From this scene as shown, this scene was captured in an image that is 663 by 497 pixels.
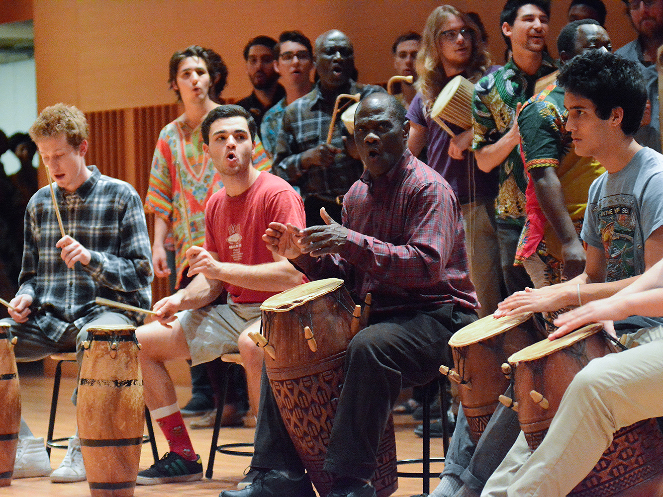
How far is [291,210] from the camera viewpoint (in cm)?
695

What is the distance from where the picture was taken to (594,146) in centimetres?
546

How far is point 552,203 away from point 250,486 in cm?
164

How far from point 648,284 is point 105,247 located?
11.2ft

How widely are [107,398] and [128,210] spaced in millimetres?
1524

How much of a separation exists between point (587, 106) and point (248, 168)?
2220mm

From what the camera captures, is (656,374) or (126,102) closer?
(656,374)

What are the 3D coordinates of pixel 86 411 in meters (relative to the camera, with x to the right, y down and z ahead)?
(-0.87, 0.58, 6.37)

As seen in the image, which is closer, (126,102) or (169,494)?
(169,494)

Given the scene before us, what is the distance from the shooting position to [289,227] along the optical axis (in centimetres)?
539

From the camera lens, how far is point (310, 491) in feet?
19.2

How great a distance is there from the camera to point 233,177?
23.8 ft

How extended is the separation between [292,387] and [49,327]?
2.38 metres

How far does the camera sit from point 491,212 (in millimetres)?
8192

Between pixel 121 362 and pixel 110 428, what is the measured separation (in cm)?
24

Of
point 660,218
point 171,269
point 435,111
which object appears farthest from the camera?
point 171,269

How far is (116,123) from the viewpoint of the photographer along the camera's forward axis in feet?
43.0

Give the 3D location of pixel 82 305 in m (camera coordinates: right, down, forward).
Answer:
(-1.06, 0.24, 7.59)

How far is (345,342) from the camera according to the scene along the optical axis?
554cm

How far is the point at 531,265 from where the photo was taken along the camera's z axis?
7.08 m

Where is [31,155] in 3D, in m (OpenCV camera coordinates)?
(-2.44, -0.75, 14.53)

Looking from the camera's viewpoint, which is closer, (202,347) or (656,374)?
(656,374)

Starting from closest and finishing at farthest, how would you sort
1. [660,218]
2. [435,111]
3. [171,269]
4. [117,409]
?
[660,218], [117,409], [435,111], [171,269]
